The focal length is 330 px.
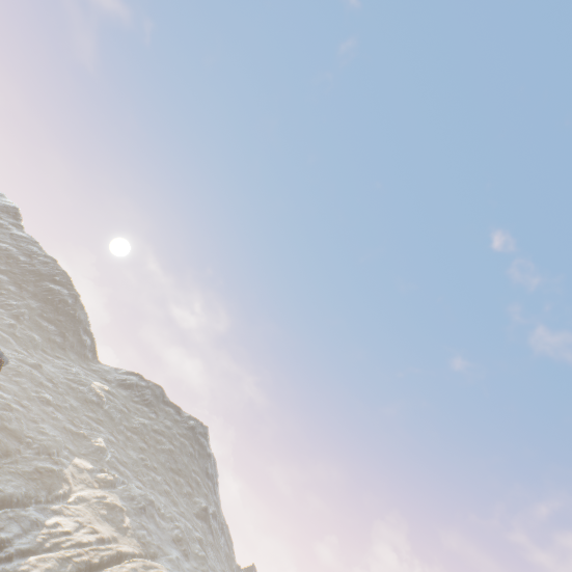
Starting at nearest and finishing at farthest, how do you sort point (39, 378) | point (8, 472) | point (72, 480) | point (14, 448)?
1. point (8, 472)
2. point (14, 448)
3. point (72, 480)
4. point (39, 378)

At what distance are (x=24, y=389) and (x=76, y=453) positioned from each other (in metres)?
15.4

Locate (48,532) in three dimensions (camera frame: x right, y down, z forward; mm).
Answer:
(-26257, 27395, 35414)

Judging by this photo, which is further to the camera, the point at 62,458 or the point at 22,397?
the point at 22,397

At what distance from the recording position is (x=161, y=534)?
55.6 m

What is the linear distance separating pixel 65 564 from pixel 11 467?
47.7 feet

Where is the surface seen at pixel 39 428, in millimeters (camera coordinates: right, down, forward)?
(-39706, 23293, 52734)

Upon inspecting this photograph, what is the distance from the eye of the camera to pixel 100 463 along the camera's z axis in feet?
197

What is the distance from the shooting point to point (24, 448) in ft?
149

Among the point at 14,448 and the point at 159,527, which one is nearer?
the point at 14,448

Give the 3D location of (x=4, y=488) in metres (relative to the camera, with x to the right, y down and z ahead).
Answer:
(-31.55, 22.93, 36.28)

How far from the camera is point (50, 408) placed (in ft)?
204

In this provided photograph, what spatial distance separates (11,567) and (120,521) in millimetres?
22139

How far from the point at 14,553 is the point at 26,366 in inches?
1908

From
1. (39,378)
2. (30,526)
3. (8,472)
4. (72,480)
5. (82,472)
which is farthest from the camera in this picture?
(39,378)

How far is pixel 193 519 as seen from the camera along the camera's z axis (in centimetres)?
7697

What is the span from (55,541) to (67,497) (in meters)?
10.8

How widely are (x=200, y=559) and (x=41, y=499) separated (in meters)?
36.6

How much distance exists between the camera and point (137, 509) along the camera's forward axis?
55102mm

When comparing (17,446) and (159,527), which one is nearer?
(17,446)

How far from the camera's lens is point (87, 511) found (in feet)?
147

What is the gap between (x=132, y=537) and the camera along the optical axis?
155ft

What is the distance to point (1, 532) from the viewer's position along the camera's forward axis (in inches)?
1228
